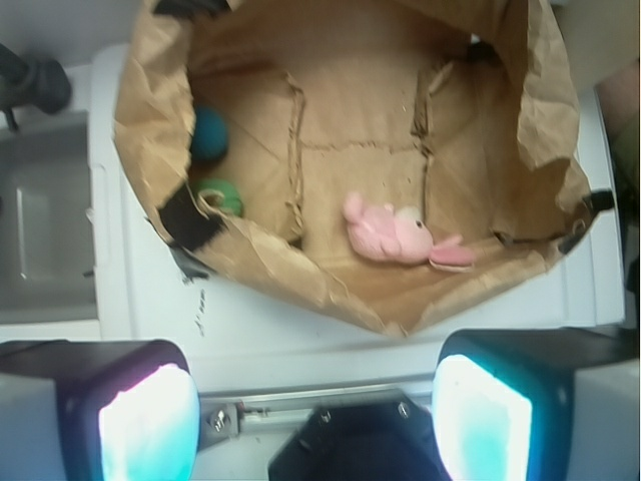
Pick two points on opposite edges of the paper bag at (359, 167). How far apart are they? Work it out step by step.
Actual size ≈ 24.0 cm
Edge pixels: (124, 167), (579, 167)
Apparent size = 579 - 124 = 455 px
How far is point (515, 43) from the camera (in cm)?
19.0
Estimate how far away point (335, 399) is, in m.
0.26
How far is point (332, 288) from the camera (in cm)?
14.3
